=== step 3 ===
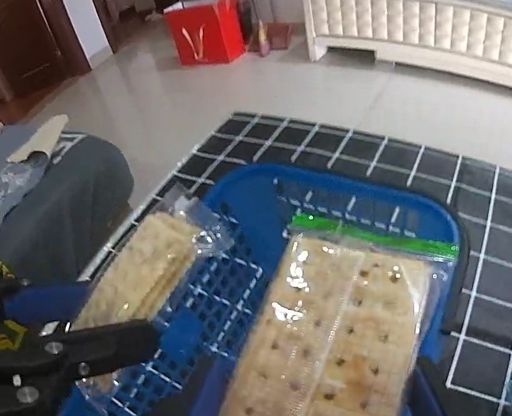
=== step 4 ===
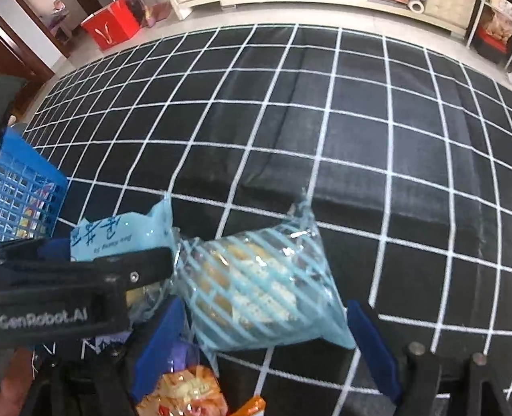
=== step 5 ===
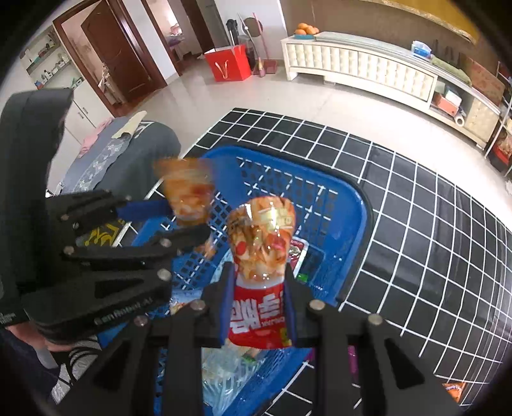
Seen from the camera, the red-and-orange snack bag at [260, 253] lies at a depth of 0.10 m.
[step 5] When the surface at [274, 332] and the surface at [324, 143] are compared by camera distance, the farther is the surface at [324, 143].
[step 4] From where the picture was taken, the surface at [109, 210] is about 0.20 m away.
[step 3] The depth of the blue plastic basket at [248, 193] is 0.28 m.
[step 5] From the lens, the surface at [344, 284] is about 0.11 m away.
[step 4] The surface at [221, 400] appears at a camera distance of 0.11 m.
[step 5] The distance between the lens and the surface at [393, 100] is 0.97 m.
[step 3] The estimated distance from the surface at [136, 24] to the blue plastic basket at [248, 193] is 3.89 m.
